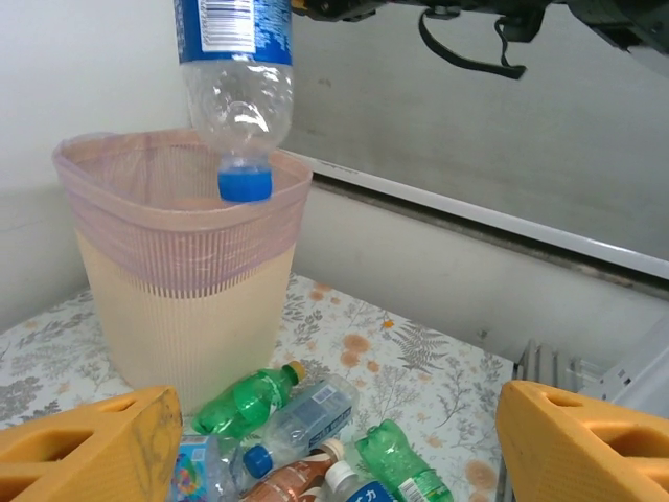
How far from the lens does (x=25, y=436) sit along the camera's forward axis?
0.227 feet

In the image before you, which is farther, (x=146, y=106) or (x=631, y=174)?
(x=146, y=106)

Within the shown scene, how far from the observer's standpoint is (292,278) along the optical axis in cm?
84.0

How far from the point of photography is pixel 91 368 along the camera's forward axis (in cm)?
57.0

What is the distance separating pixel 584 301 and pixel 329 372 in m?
0.500

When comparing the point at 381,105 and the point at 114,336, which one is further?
the point at 381,105

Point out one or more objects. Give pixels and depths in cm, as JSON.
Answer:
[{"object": "hanging bottle", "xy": [235, 94], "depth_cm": 20.5}, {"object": "bin", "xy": [172, 283], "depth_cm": 41.0}]

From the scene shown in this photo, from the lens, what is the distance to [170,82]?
789mm

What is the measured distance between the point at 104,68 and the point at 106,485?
75.8cm

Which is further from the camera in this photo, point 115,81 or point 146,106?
point 146,106

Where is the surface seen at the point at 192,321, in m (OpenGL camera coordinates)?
(-0.148, -0.076, -0.443)

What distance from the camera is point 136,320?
1.506ft

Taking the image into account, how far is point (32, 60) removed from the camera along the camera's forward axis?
0.565m

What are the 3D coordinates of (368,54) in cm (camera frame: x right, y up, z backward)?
(6.9, 35.3, -73.6)

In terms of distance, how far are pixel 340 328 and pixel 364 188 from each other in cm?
30.8

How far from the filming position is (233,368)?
1.741 ft

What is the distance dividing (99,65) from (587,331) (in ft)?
3.215

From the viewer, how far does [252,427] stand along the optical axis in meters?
0.495
